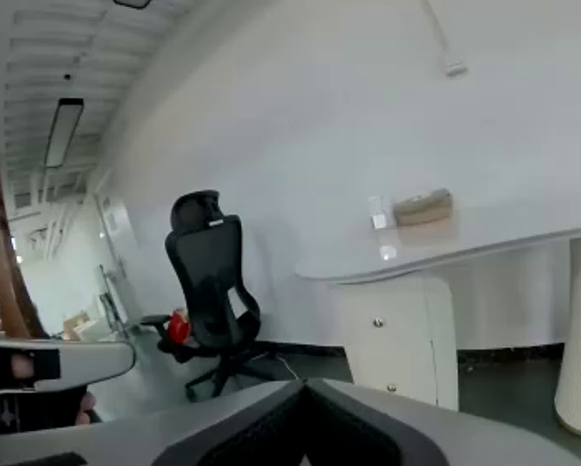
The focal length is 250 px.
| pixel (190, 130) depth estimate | 1.663m. |
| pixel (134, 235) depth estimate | 2.639m. |
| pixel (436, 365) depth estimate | 0.551m. |
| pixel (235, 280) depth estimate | 1.300m. |
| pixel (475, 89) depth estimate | 0.695m. |
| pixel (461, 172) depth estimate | 0.788m. |
